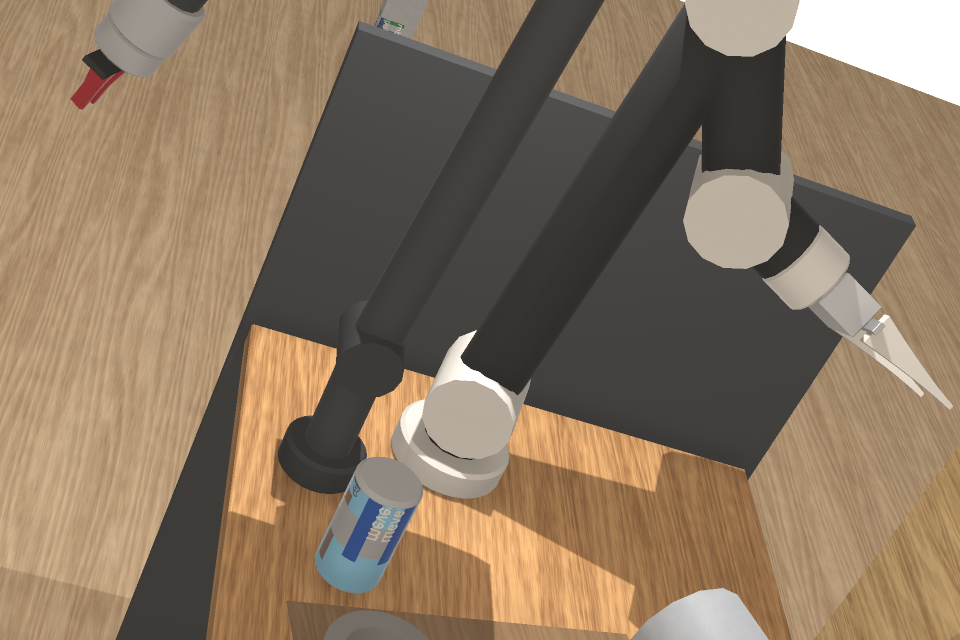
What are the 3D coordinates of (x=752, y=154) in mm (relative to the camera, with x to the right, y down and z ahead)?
(246, -149, 1416)

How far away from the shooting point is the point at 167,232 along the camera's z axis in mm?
3347

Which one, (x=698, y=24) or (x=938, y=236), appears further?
(x=938, y=236)

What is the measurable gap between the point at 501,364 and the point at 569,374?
24.8 centimetres

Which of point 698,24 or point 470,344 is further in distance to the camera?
point 470,344

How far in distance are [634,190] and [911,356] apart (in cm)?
30.5

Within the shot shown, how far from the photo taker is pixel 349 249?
169.4 centimetres

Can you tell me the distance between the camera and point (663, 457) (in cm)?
185.5

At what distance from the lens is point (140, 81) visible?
3.80m

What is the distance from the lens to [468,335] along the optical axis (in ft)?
5.45

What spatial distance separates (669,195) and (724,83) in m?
0.29

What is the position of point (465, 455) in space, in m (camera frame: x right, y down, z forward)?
(-0.015, 0.139, 1.617)

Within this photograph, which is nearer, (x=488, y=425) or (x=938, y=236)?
(x=488, y=425)

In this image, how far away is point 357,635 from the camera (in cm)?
138.1

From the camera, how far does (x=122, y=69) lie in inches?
51.26

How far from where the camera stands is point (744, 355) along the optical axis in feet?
5.91

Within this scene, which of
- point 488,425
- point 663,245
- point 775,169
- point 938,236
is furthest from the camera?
point 938,236

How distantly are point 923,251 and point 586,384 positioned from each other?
330.5 cm

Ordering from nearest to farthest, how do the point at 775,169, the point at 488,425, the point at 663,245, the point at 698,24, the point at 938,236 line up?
the point at 698,24 → the point at 775,169 → the point at 488,425 → the point at 663,245 → the point at 938,236

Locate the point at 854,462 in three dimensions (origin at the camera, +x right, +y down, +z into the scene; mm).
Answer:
(884, 337, 3709)

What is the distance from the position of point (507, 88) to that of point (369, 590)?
0.49 m

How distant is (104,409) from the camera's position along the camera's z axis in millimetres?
2833

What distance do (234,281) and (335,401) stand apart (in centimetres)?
182.4
